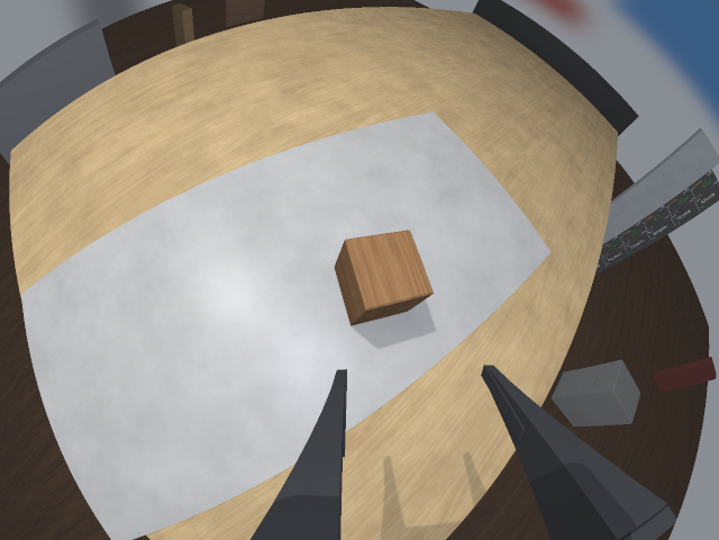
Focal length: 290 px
Tell me the distance from the camera to point (389, 128). In mm, please. Digits only.
357
Please tell me the depth of point (595, 240) as seen from the camera. In mm, please. Digits only.
396
Find the distance between the cube at (381, 276) and the camera. In mm, please. Digits only.
210
What's the range from the camera to point (112, 73) in mm? Digits only.
1006
